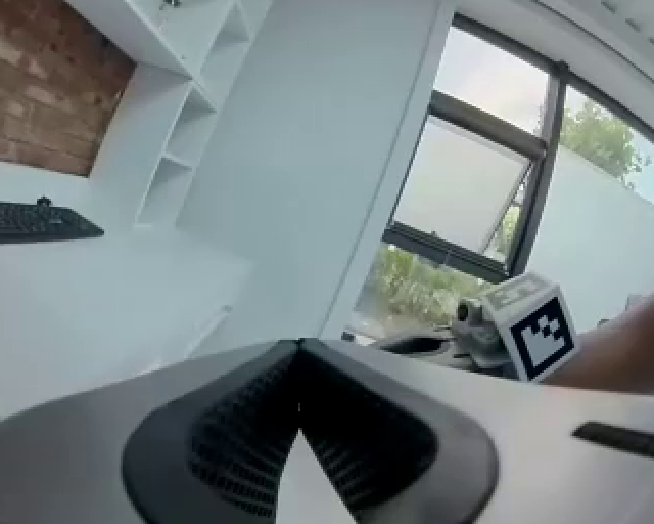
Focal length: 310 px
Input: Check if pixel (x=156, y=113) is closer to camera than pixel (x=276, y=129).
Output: yes
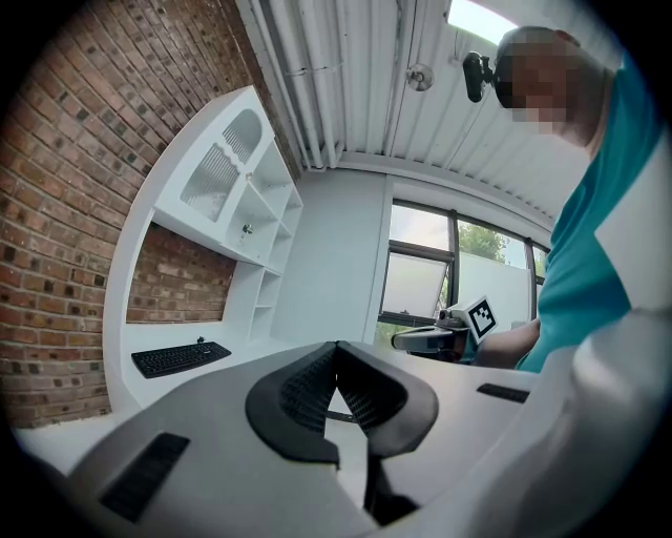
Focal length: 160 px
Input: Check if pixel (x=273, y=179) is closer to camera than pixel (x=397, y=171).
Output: yes
